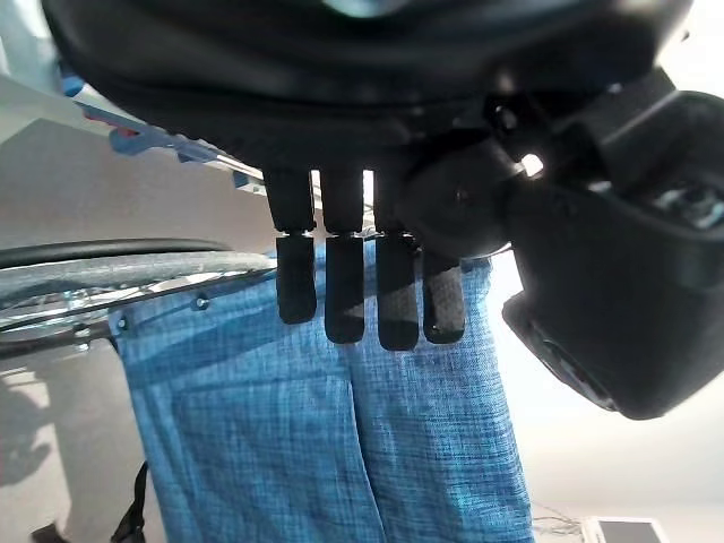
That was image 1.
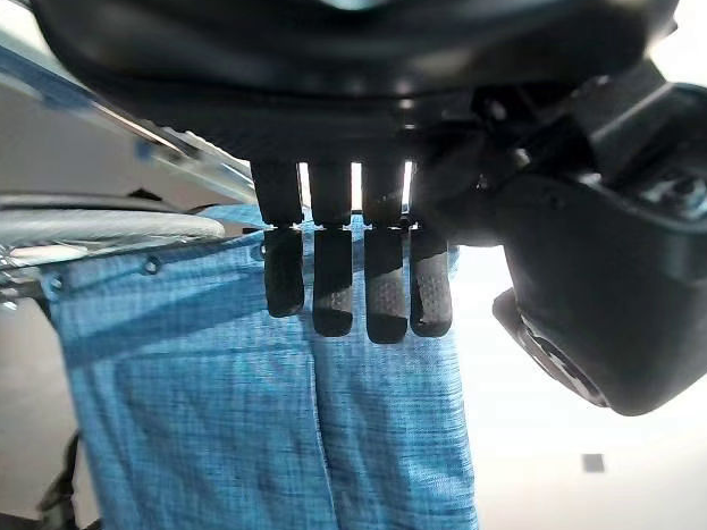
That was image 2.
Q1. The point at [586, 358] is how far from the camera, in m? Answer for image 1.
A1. 0.067 m

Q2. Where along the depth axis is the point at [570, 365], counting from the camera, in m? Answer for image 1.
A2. 0.072 m

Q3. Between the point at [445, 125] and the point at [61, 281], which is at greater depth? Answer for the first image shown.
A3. the point at [61, 281]

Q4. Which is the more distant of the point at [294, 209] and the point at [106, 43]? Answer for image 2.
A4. the point at [294, 209]

